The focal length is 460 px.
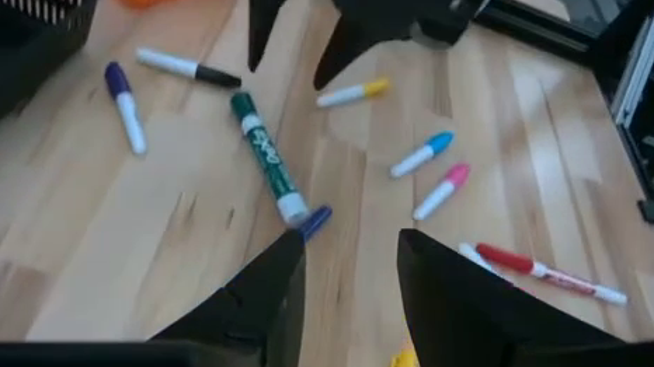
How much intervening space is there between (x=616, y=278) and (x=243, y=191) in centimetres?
33.2

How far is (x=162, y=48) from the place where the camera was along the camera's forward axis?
38.5cm

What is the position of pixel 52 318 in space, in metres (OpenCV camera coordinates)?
(-0.147, 0.073, 0.239)

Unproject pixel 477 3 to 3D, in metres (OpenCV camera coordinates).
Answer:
(0.188, -0.225, 0.564)

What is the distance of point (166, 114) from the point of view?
0.345 meters

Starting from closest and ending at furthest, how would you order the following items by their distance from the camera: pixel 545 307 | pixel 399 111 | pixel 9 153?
pixel 545 307 < pixel 9 153 < pixel 399 111

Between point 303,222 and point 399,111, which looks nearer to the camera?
point 303,222

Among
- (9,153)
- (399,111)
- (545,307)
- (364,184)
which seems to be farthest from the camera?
(399,111)

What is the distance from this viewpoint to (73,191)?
28.4 cm

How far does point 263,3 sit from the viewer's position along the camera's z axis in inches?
10.54

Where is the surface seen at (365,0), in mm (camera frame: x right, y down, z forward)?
(19, -90, 221)

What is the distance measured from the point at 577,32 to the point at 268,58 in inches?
18.49

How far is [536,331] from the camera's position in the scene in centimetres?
6.2

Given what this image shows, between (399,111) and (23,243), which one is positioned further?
(399,111)

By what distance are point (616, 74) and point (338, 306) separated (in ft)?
1.776

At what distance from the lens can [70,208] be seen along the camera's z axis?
277mm

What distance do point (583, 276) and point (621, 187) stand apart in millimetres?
156

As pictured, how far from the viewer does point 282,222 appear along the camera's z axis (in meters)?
0.323

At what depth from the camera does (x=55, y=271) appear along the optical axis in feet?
0.830

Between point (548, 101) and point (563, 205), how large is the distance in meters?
0.164

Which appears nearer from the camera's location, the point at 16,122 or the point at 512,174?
the point at 16,122

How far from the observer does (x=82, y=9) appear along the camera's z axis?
31.3 cm

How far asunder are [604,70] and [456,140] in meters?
0.332
